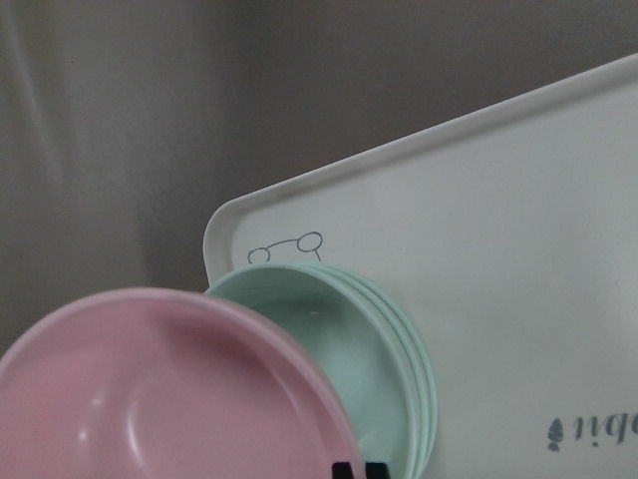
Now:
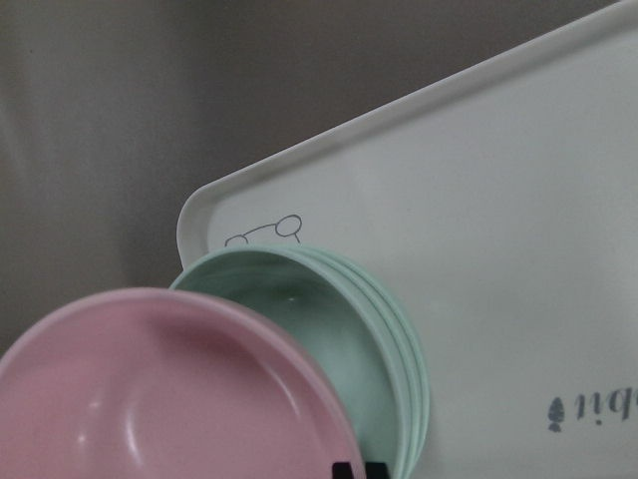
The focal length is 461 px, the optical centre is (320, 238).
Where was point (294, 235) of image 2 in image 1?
[315, 250]
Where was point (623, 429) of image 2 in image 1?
[618, 452]
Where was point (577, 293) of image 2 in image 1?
[580, 322]
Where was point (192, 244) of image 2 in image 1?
[217, 255]
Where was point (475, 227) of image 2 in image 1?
[486, 254]
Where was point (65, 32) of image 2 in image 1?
[105, 46]
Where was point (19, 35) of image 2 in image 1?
[60, 46]
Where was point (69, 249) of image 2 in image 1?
[96, 252]
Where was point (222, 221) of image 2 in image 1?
[247, 233]
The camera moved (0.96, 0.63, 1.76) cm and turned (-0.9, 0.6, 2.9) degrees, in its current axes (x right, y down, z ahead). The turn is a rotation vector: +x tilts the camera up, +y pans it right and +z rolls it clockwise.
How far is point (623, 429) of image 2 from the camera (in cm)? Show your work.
Match in image 1: (618, 452)
Lens distortion: small
Without the rotation = (618, 452) rotated by (0.9, -0.6, -2.9) degrees = (619, 427)
Shift in x = 619 - 623 = -4 px, too small to triangulate
Depth by eye ≈ 21.4 cm
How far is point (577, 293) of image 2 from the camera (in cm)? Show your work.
Match in image 1: (580, 322)
Lens distortion: small
Without the rotation = (580, 322) rotated by (0.9, -0.6, -2.9) degrees = (577, 301)
Shift in y = 301 - 293 = 8 px, too small to triangulate
Depth by eye ≈ 22.0 cm
